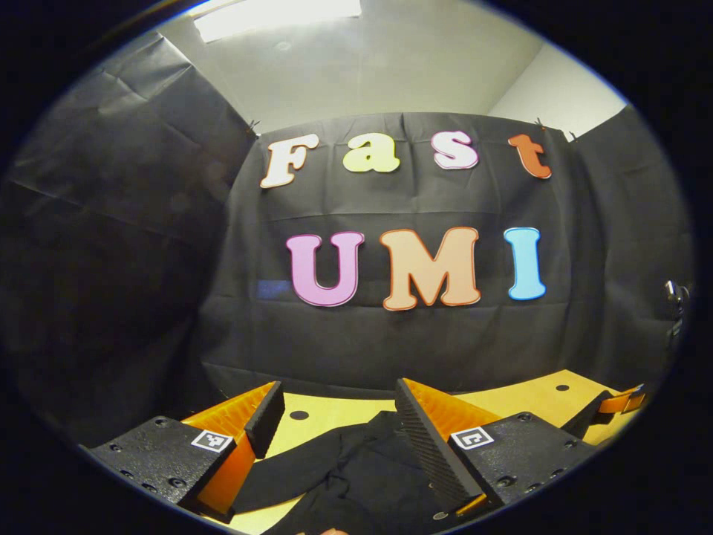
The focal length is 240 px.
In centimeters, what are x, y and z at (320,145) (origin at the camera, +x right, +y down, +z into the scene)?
(-15.3, -63.1, 92.8)

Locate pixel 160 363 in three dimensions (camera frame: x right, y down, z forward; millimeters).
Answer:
(-667, 379, 533)

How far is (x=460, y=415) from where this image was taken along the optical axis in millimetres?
85

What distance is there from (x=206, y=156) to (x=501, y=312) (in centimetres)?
126.3

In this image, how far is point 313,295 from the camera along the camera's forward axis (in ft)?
2.68

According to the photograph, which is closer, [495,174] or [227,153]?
[495,174]

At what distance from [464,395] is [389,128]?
1.18 metres

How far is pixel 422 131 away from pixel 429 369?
1.04 m

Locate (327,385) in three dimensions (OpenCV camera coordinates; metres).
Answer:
(-0.100, 0.501, 0.777)

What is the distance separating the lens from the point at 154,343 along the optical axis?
0.52 m

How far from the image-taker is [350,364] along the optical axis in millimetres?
767

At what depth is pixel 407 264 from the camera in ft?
2.48

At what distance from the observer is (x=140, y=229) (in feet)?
1.49

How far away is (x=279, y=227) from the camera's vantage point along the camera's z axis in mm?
903

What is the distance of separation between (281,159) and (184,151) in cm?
49.7

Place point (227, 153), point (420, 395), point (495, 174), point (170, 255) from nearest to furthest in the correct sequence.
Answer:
point (420, 395)
point (170, 255)
point (495, 174)
point (227, 153)

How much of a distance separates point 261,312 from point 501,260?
35.80 inches

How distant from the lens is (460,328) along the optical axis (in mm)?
711

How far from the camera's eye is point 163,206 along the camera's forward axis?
0.53 meters

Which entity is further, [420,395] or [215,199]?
[215,199]

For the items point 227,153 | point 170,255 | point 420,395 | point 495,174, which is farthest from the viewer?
point 227,153

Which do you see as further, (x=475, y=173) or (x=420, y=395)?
(x=475, y=173)

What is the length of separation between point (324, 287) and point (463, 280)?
47.4cm
